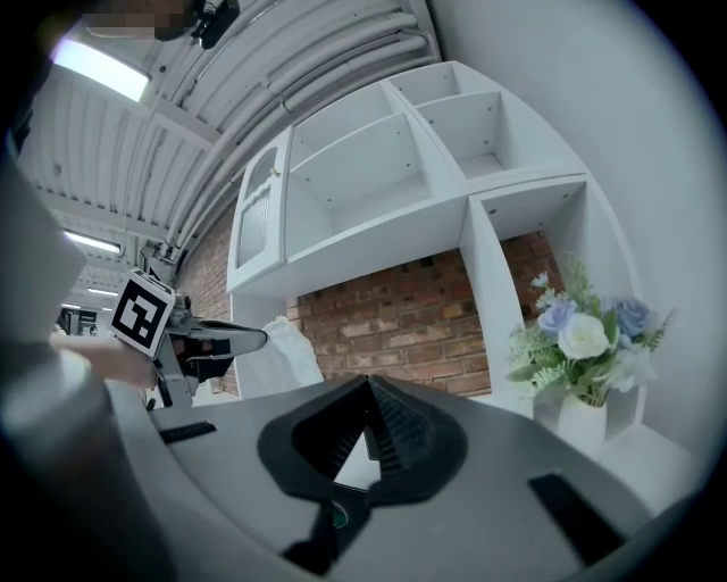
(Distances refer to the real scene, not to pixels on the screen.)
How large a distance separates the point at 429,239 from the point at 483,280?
15.3 centimetres

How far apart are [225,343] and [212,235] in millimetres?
2101

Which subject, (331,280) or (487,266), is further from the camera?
(331,280)

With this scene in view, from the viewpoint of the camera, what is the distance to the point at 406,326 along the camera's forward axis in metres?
0.545

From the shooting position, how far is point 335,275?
20.70 inches

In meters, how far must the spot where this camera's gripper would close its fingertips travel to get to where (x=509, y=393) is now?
0.324

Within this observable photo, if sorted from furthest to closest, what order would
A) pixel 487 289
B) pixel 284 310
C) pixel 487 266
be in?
pixel 284 310 > pixel 487 289 > pixel 487 266

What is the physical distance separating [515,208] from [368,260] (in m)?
0.355

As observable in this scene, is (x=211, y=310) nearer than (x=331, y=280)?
No

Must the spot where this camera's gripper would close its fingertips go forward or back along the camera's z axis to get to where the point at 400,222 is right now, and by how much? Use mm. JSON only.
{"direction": "forward", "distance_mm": 195}

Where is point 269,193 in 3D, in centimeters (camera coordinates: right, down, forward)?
(-30.3, -30.4, 45.1)

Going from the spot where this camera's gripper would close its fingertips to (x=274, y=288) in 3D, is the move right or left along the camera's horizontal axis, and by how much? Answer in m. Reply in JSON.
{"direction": "left", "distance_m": 0.302}

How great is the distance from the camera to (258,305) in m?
0.570

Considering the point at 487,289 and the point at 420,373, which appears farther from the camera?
the point at 420,373

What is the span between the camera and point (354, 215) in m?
0.608

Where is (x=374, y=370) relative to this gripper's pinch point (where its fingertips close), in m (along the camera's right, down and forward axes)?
(0.032, 0.222, 0.462)

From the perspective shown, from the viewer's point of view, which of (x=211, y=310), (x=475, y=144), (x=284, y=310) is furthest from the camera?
(x=211, y=310)

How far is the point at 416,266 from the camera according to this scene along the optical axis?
55.6 cm

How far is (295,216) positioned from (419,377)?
620 mm

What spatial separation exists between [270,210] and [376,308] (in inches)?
17.85

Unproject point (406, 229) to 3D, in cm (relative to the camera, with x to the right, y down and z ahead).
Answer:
(7.8, -12.4, 32.8)

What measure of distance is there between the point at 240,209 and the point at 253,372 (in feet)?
1.932

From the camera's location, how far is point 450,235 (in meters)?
0.380

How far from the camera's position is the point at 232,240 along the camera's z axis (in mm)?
511

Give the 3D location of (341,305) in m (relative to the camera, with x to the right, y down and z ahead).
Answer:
(-0.100, 0.054, 0.657)

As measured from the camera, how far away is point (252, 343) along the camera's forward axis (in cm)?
19.9

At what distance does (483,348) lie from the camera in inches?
17.28
